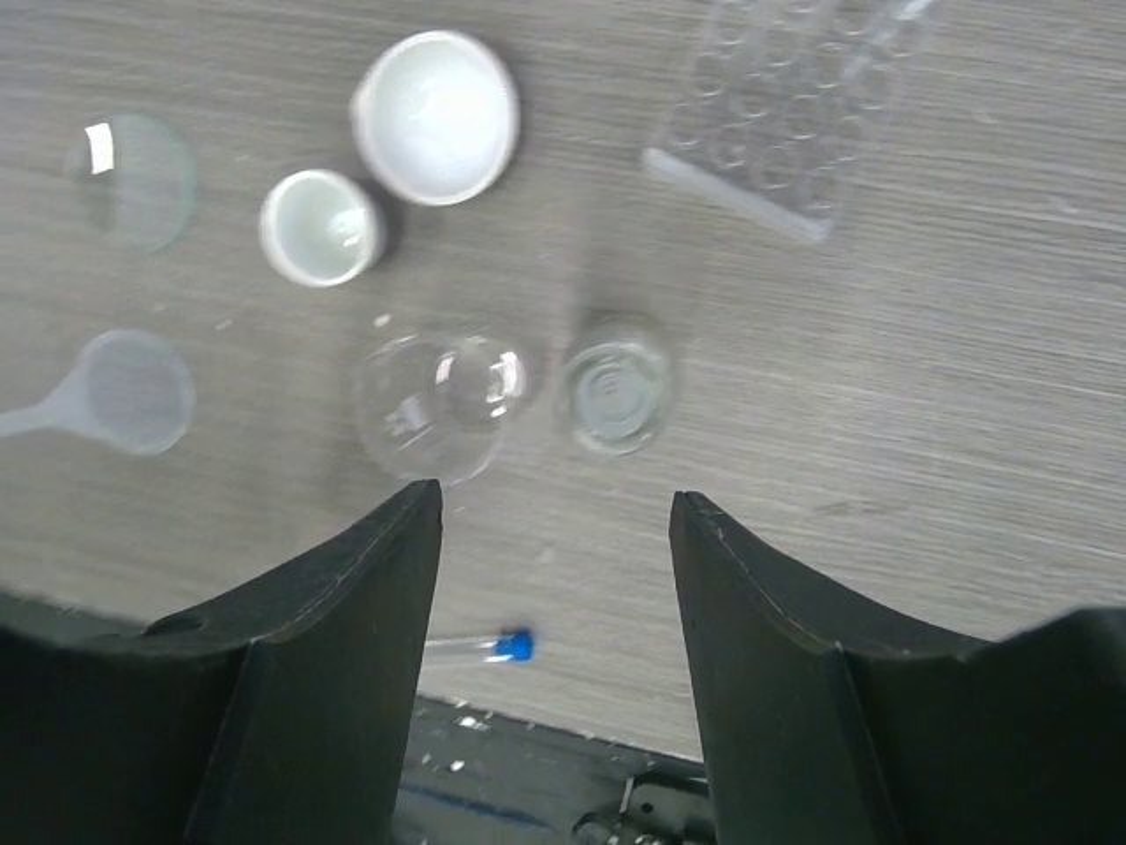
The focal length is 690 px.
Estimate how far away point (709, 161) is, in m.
0.286
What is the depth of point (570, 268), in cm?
30.3
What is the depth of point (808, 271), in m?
0.291
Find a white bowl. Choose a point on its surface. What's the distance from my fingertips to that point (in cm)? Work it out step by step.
Where the fingertips would meet: pixel (552, 505), depth ≈ 14.9 cm
White bowl: pixel (435, 106), depth ≈ 28.2 cm
Forward = object depth - fingertip depth = 28.2 - 14.9 = 13.3 cm
Right of the fingertips ≈ -5.1 cm
Down from the fingertips ≈ -14.7 cm
Distance = √(forward² + right² + down²) = √(13.3² + (-5.1)² + (-14.7)²) = 20.5 cm
